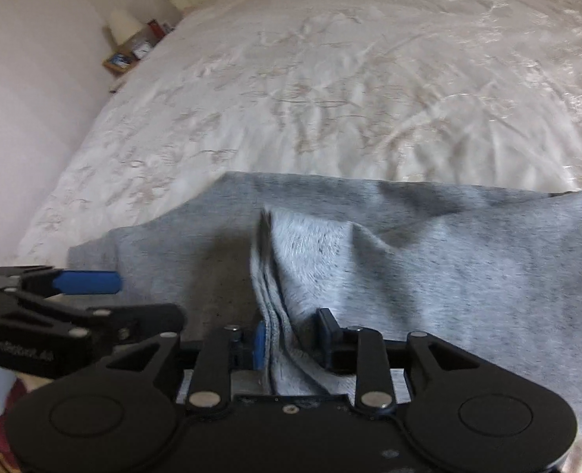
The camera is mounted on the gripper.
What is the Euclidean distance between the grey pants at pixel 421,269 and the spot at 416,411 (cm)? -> 11.7 cm
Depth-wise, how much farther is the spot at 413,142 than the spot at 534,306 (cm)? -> 10.4 cm
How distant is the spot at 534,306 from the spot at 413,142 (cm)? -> 16.4 cm
